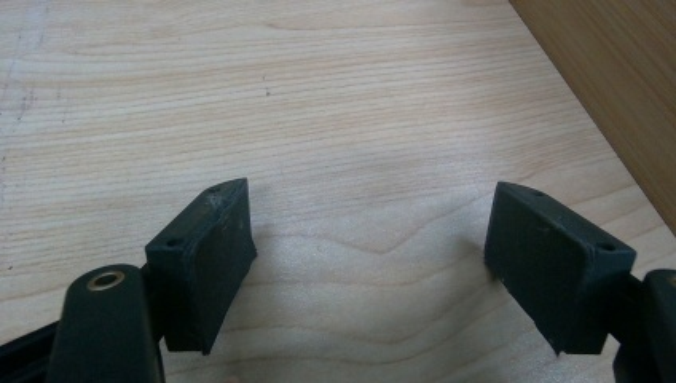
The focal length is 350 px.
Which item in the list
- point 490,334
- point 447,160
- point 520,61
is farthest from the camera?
point 520,61

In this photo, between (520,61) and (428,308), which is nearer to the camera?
(428,308)

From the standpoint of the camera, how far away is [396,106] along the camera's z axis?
0.13 metres

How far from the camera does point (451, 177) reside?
116 millimetres

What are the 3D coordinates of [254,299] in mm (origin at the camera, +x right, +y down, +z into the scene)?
(-24, 30, 98)

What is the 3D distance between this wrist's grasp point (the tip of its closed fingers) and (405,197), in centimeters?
1.4

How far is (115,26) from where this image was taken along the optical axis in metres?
0.15

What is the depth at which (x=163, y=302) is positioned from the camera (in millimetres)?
64

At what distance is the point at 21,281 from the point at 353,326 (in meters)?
0.10

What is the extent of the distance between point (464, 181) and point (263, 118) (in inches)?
2.93

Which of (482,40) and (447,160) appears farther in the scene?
(482,40)

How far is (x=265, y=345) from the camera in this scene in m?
0.09

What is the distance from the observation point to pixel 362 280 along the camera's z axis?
100mm

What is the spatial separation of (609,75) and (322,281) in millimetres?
119

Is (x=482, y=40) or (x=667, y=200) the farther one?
(x=482, y=40)

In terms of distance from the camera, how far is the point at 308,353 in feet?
0.30

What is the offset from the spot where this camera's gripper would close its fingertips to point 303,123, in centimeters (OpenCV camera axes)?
(-2.2, -3.2, 1.3)

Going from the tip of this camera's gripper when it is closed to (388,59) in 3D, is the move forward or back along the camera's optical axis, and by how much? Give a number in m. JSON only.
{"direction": "forward", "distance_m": 0.028}

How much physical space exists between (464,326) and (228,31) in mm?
146

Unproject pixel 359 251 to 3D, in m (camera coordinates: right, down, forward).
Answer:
(0.006, 0.018, 0.104)

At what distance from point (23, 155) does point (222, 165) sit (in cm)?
7.1

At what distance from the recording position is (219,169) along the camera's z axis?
0.386 feet

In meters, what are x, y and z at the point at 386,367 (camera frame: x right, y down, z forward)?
(0.013, 0.046, 0.090)

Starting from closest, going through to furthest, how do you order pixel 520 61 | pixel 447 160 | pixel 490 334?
pixel 490 334, pixel 447 160, pixel 520 61

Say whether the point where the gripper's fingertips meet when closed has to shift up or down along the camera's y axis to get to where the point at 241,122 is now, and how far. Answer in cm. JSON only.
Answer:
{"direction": "up", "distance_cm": 3.3}

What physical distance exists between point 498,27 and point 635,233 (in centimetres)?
9.9

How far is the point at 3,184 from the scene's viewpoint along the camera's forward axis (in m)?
0.12
